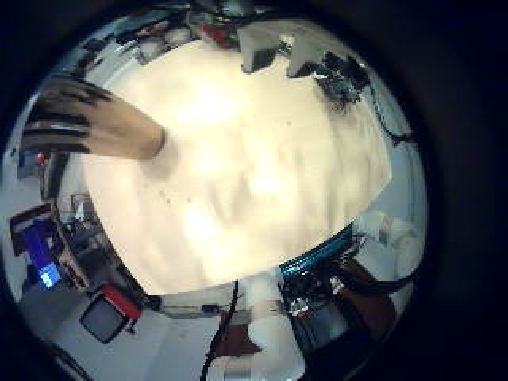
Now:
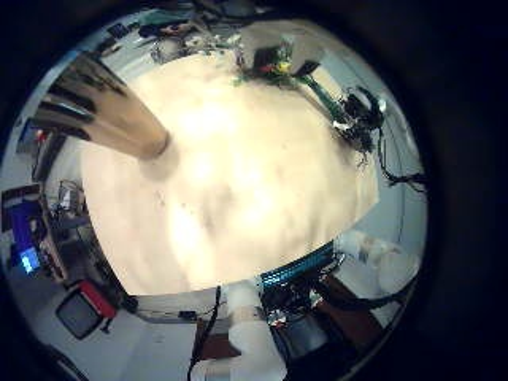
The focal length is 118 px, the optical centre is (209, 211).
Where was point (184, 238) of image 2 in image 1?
[196, 234]
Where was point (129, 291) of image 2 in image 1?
[148, 291]
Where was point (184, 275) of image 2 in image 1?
[203, 270]
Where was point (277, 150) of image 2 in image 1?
[281, 128]
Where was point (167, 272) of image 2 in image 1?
[183, 269]
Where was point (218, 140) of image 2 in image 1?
[216, 127]
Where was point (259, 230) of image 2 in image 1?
[274, 218]
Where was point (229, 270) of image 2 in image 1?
[246, 262]
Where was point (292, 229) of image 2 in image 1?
[309, 212]
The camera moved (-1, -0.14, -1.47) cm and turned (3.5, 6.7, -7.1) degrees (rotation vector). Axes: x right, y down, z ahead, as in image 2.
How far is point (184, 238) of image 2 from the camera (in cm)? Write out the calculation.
In image 1: (196, 234)
Lens distortion: small
Corrected for the turn = (196, 234) rotated by (-3.5, -6.7, 7.1) degrees = (178, 239)
Shift in x = 178 - 184 = -6 px, too small to triangulate
Estimated depth ≈ 29.2 cm
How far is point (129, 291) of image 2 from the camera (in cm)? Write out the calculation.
In image 1: (148, 291)
Lens distortion: too large to triangulate
Estimated depth ≈ 33.9 cm
